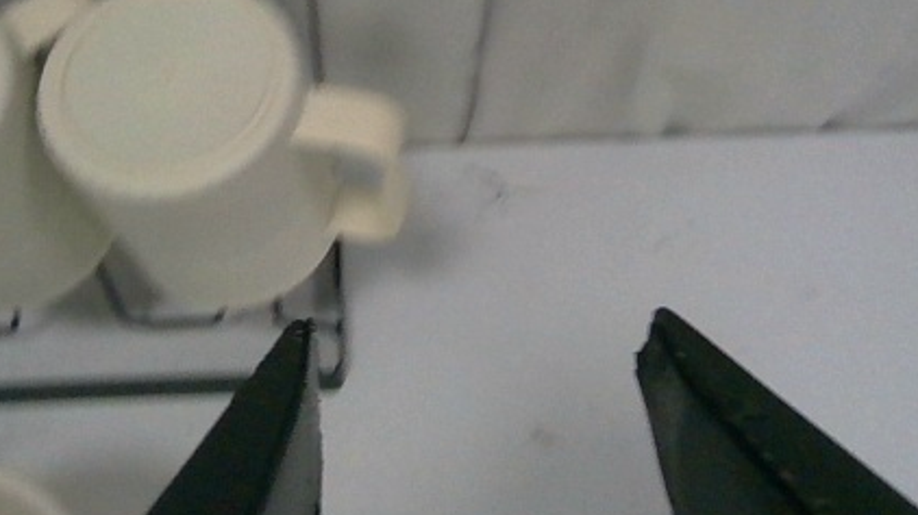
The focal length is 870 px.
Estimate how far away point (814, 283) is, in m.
0.407
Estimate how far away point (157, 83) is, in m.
0.256
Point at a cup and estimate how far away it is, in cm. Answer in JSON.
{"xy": [227, 166], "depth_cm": 24.2}
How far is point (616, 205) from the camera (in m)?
0.452
